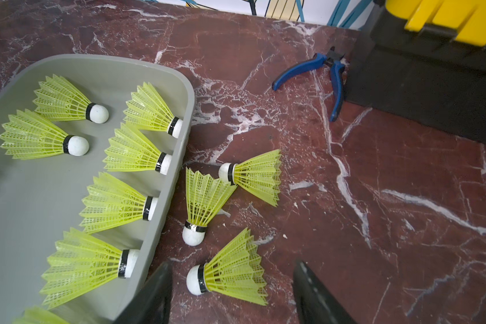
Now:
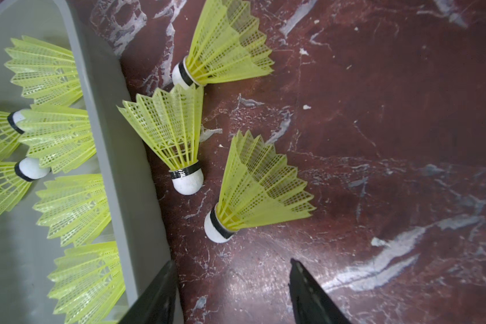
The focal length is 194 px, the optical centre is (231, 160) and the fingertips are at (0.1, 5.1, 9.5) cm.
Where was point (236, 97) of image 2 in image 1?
[248, 202]
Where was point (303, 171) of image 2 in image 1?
[266, 275]
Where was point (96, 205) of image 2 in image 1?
[123, 211]
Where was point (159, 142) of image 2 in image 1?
[198, 202]
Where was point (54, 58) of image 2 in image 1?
[158, 106]
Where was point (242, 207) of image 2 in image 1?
[229, 276]
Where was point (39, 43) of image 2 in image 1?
[156, 94]
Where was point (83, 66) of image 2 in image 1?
[184, 135]
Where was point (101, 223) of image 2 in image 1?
[112, 225]
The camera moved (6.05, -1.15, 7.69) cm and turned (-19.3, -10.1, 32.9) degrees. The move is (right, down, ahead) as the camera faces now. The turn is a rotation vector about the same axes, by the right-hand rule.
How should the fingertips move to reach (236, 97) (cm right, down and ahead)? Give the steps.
Same point in image 1: (248, 202)
Lens distortion: small
Corrected for the turn = (248, 202) rotated by (19.3, 10.1, -32.9) degrees = (284, 113)
Parallax in x = 284 - 236 = 48 px
Pixels from centre = 284 - 231 = 53 px
Depth = (focal length × move right - pixels from centre × move ahead) / parallax = (194 × 6.05 - 53 × 7.69) / 48 = (1173.7 - 407.57) / 48 = 766.13 / 48 = 16.0 cm
Right of the camera ≈ 0.4 cm
Down from the camera ≈ -4.8 cm
Offset = (right, down, depth) - fingertips = (0.4, -4.8, 16.0) - (0.1, 5.1, 9.5) = (0.3, -9.9, 6.5) cm
If I closed now, would that point be between the fingertips? no
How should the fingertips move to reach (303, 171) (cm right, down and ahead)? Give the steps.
Same point in image 1: (266, 275)
Lens distortion: small, but non-square pixels can throw off triangulation
Estimated depth ≈ 14.9 cm
Right of the camera = (x - centre x) × depth / focal length = (303 - 231) × 14.9 / 194 = 5.5 cm
Down from the camera = (y - centre y) × depth / focal length = (171 - 160) × 14.9 / 194 = 0.8 cm
Offset = (right, down, depth) - fingertips = (5.5, 0.8, 14.9) - (0.1, 5.1, 9.5) = (5.4, -4.3, 5.4) cm
If I closed now, would that point be between the fingertips? no
